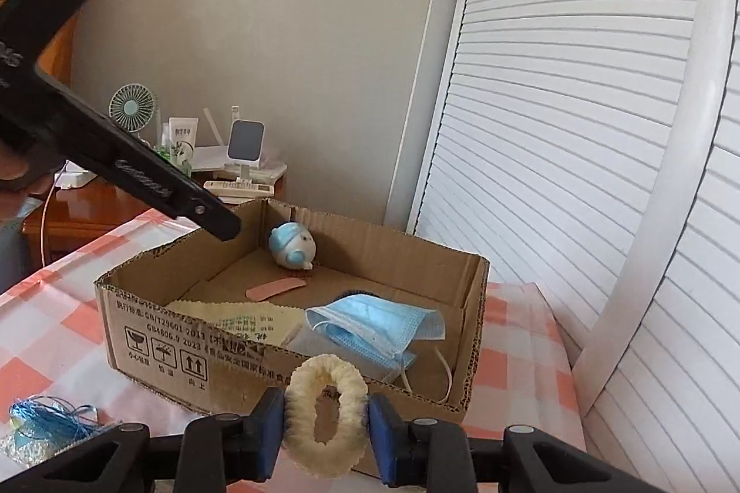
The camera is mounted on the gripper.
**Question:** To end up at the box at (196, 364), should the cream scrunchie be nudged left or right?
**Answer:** Left.

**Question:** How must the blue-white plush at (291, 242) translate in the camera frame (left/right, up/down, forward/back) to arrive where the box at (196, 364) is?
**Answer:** Left: 0.047 meters / down: 0.098 meters / back: 0.170 meters.

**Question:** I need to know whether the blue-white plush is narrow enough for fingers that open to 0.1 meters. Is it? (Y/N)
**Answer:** Y.

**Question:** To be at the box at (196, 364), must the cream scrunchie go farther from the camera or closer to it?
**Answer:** Farther.

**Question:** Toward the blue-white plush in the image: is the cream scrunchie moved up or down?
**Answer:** Up.

